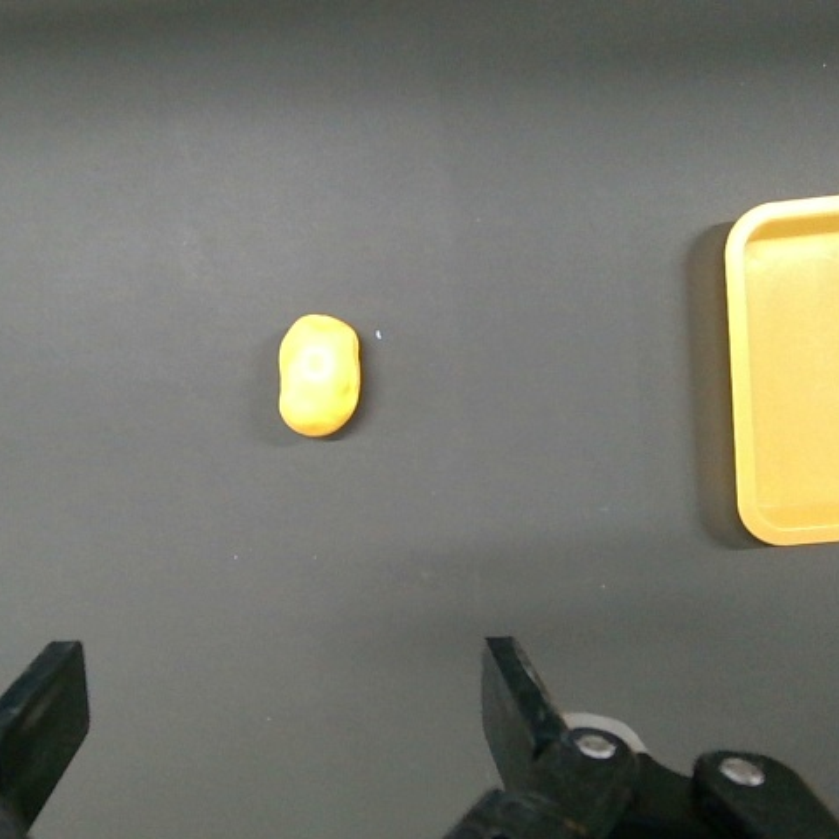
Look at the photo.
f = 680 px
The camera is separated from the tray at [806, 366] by 53.5 cm.
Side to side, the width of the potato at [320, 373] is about 6.1 cm.
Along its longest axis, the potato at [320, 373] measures 9.3 cm.
